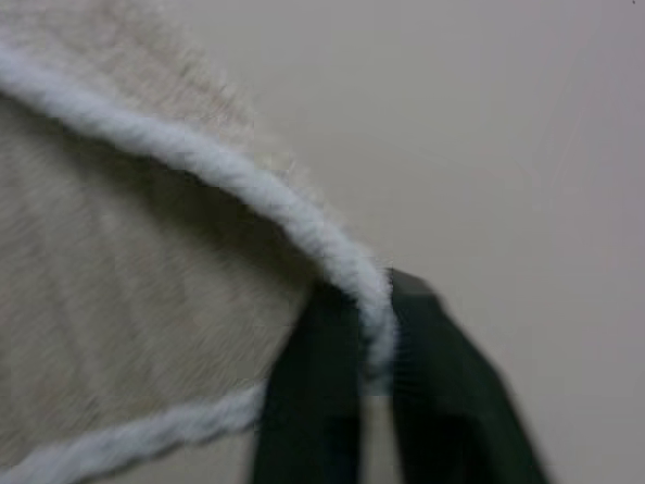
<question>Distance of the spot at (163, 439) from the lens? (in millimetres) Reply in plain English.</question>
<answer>79 mm from the camera.</answer>
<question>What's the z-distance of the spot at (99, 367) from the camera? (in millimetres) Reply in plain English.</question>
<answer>The spot at (99, 367) sits about 79 mm away.</answer>
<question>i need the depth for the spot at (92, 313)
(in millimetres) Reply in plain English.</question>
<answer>It's about 81 mm away.</answer>
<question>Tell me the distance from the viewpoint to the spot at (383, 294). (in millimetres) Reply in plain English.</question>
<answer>Estimated at 75 mm.</answer>
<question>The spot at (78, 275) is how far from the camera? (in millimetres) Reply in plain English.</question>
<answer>Estimated at 81 mm.</answer>
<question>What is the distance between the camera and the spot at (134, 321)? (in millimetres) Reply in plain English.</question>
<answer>I'd say 82 mm.</answer>
